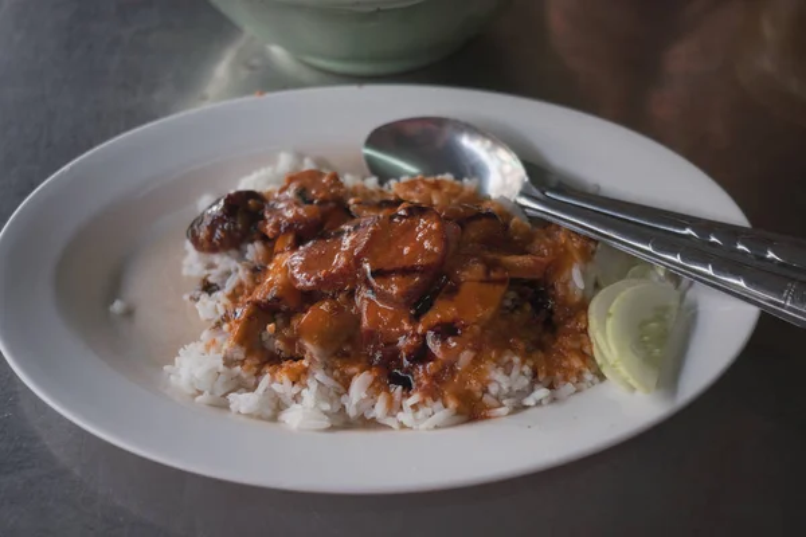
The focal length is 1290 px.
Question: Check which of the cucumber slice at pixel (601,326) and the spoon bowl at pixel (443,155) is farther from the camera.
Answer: The spoon bowl

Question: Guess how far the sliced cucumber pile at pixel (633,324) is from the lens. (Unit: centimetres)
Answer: About 43.4 cm

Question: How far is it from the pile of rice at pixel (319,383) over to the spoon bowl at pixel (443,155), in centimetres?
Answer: About 13.2 cm

